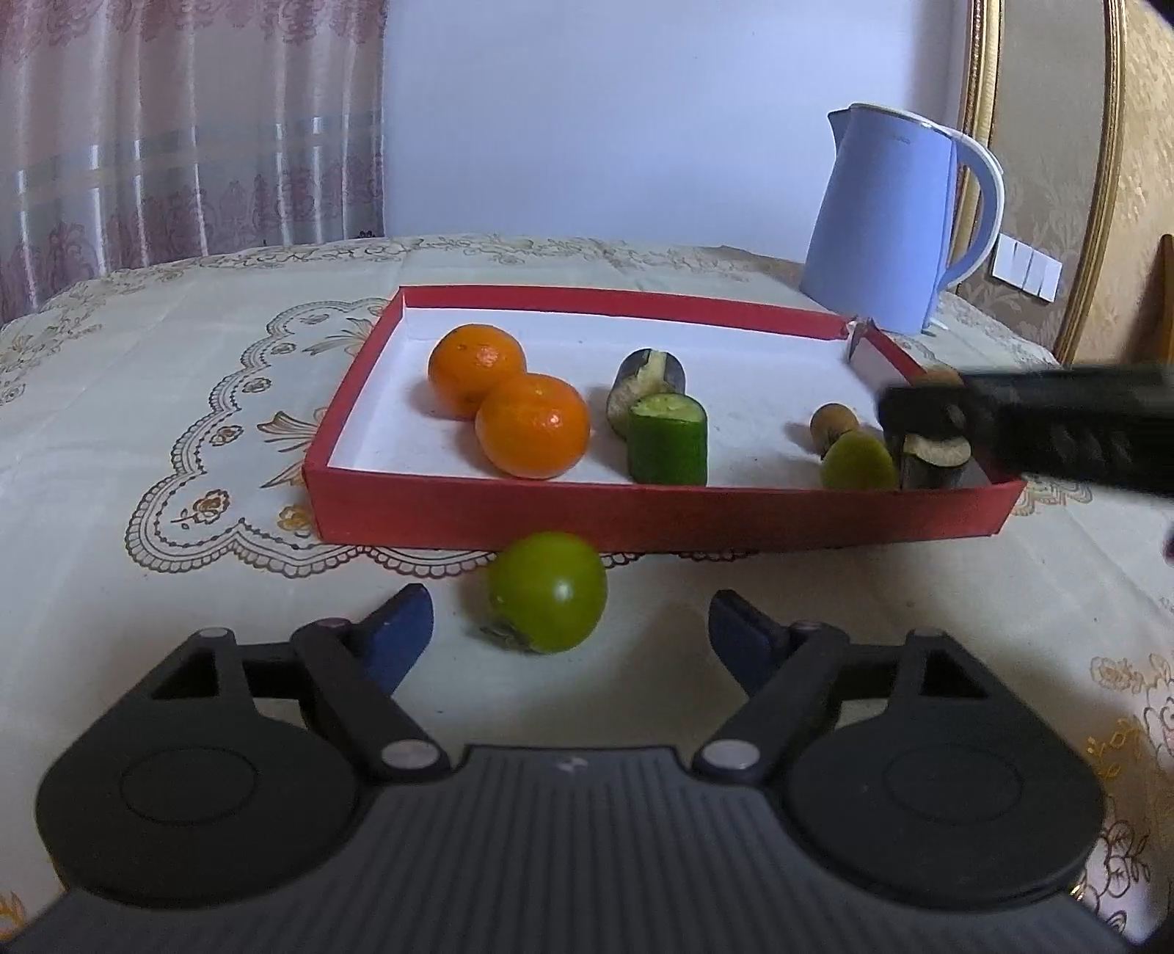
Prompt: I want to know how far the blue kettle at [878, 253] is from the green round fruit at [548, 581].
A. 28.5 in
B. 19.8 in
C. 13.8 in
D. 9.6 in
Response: B.

